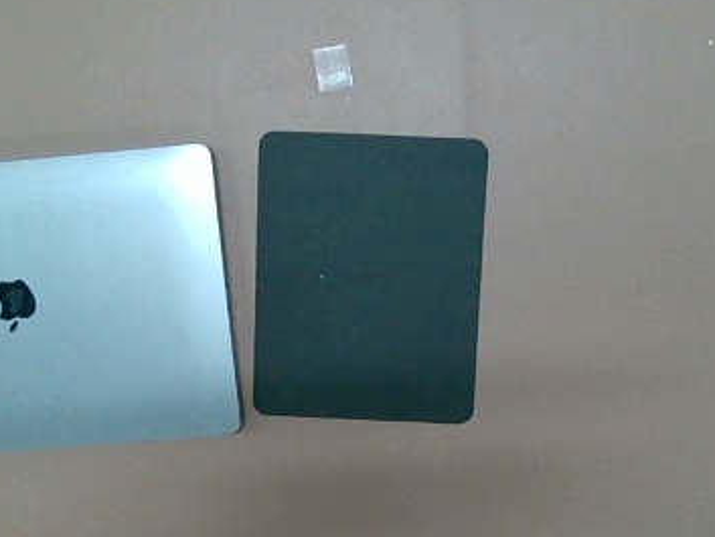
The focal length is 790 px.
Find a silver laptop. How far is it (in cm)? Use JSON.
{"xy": [33, 302], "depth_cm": 56.8}
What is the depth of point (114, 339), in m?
0.57
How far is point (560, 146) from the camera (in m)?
0.56
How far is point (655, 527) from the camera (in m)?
0.59
